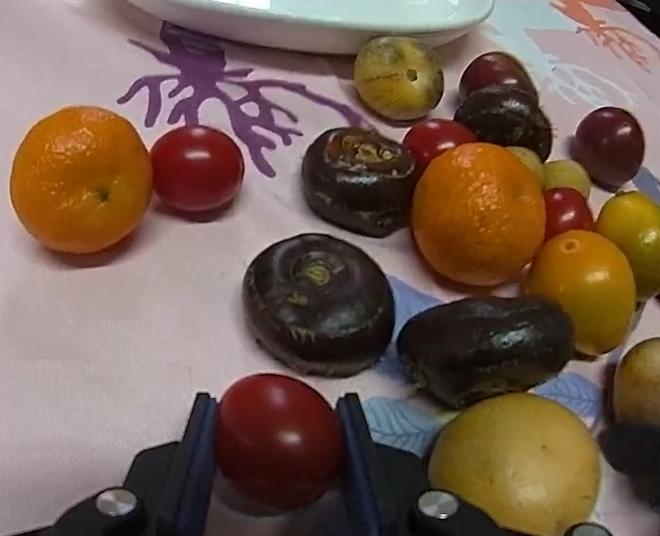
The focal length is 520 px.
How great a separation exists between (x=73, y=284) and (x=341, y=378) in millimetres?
86

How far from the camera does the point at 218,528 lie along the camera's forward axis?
11.0cm

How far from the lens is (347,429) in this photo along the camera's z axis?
0.348 ft

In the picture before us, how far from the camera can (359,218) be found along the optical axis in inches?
6.74

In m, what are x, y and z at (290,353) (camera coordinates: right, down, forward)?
(-0.010, 0.022, 0.132)

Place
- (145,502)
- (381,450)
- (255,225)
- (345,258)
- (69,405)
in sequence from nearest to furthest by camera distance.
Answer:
1. (145,502)
2. (381,450)
3. (69,405)
4. (345,258)
5. (255,225)

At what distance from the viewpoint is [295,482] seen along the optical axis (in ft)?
0.337

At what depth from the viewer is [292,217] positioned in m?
0.177

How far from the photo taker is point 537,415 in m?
0.115

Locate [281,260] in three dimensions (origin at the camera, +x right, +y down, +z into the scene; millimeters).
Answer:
(-13, -2, 142)

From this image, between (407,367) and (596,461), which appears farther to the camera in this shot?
(407,367)

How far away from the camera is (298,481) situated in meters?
0.103

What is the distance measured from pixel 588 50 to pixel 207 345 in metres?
0.371

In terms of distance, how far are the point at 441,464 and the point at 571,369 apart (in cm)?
7.2

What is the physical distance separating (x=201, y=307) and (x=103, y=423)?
46 mm

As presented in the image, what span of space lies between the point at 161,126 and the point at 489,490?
0.172 metres

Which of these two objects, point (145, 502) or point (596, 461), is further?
point (596, 461)

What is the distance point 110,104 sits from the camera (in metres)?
0.194

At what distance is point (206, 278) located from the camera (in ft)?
0.510

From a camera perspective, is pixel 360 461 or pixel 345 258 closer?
pixel 360 461

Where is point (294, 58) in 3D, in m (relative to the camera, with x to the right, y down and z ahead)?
(-0.016, -0.103, 0.239)

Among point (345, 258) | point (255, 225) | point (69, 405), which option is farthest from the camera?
point (255, 225)

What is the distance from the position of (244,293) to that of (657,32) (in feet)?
4.490
